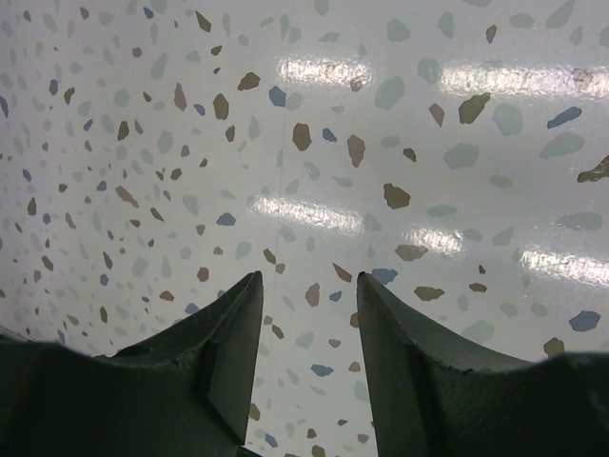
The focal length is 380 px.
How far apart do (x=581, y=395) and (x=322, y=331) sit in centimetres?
27.4

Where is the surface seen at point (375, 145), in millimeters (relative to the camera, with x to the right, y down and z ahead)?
(41, -58, 242)

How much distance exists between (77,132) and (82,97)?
0.035 meters

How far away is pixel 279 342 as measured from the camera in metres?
0.319

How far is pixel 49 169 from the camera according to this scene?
390 mm

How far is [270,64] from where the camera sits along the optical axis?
0.844 ft

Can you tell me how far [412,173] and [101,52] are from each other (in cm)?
28.4

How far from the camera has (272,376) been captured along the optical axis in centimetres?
33.2

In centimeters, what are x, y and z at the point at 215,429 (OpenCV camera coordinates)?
(-2.0, 4.1, 7.8)

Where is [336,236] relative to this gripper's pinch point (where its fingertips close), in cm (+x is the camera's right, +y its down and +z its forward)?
(1.9, -1.6, 12.1)

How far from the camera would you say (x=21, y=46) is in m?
0.358

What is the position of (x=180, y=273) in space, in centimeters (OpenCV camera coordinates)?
(-12.2, 3.6, 34.7)

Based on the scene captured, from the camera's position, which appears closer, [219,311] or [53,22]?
[219,311]

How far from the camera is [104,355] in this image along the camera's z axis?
0.430m

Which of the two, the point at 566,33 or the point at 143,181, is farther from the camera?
the point at 143,181

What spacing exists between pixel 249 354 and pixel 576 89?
207mm

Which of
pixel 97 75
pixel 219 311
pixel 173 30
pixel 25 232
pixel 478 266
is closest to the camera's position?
pixel 219 311

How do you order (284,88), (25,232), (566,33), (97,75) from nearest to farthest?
1. (566,33)
2. (284,88)
3. (97,75)
4. (25,232)

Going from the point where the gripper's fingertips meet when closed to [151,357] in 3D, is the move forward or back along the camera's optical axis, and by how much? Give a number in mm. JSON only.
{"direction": "back", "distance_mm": 84}

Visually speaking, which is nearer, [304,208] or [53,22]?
[304,208]

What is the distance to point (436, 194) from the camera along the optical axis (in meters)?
0.234

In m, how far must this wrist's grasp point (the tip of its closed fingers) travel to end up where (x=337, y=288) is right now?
0.135

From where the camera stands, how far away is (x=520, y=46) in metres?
0.197

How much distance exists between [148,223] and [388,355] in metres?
0.313

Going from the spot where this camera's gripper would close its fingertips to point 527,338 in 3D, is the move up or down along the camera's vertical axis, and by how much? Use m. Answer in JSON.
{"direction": "down", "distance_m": 0.048}

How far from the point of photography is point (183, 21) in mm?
277

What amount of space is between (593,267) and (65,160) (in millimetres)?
450
